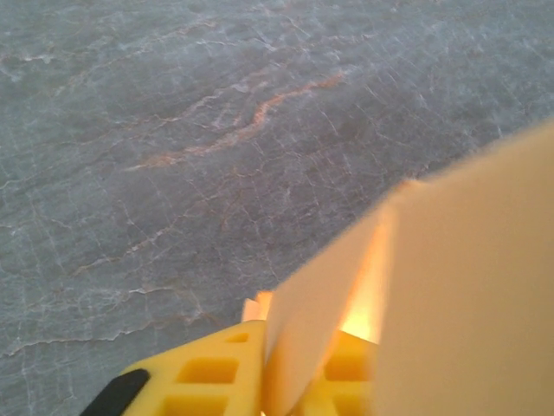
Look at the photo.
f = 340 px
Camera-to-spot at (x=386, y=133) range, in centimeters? 24.7 cm
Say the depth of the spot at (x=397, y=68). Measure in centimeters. 27.3 cm
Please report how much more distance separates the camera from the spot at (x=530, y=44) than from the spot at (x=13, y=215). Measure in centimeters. 9.6 cm
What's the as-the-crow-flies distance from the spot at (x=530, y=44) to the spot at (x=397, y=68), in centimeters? 13.2 cm
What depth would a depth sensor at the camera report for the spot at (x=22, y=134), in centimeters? 22.3 cm
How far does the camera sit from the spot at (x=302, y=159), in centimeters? 23.3 cm
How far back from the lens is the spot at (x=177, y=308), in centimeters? 18.9 cm
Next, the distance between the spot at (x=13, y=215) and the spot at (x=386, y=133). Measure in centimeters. 24.9 cm
